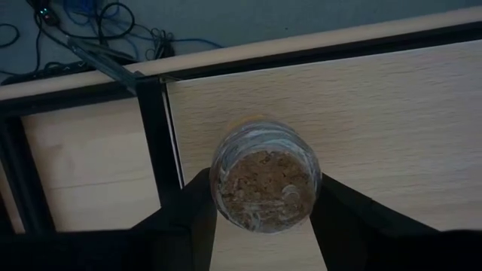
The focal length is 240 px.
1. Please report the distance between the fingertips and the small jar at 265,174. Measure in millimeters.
28 mm
